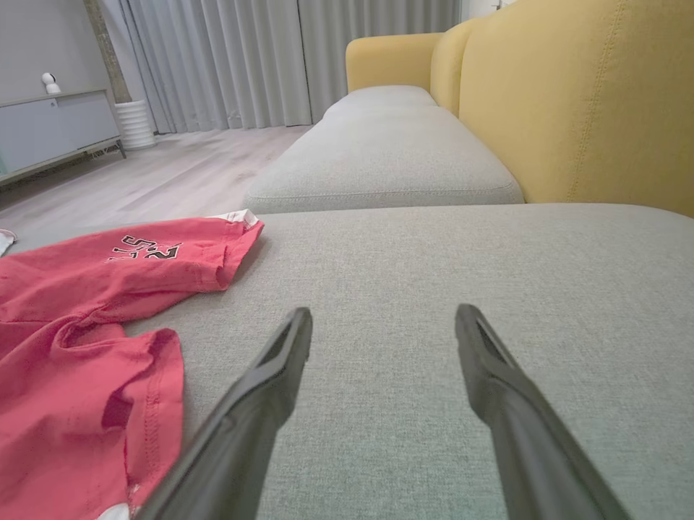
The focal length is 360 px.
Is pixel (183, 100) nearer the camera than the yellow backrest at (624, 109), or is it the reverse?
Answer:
yellow backrest at (624, 109)
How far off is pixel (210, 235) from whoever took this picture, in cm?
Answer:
37.7
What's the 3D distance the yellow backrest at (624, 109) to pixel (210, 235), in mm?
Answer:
585
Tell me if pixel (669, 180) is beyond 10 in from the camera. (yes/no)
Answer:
Yes.
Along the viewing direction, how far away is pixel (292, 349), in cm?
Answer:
9.3
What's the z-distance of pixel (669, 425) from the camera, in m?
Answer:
0.163
